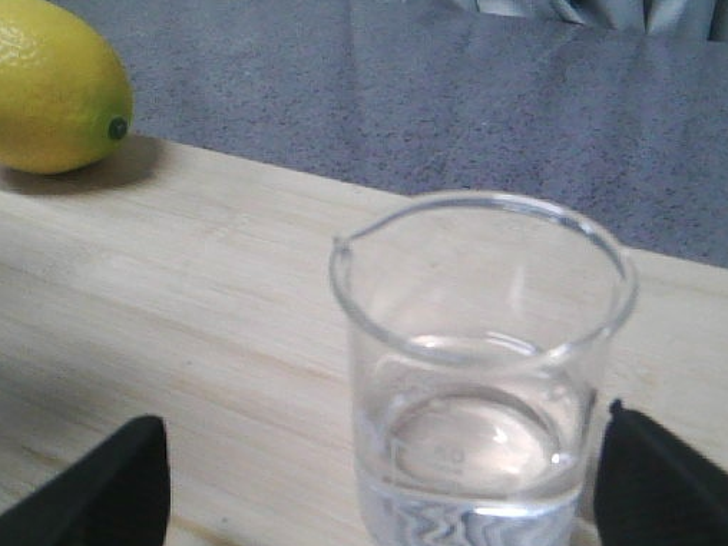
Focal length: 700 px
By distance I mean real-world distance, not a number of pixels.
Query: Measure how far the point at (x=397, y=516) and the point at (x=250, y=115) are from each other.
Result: 282 millimeters
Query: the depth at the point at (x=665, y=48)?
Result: 457 millimeters
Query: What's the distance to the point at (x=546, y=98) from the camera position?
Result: 388 millimeters
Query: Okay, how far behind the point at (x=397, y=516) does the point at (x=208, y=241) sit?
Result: 100 millimeters
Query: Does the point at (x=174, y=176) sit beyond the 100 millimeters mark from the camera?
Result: Yep
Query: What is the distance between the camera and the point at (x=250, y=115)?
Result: 378 millimeters
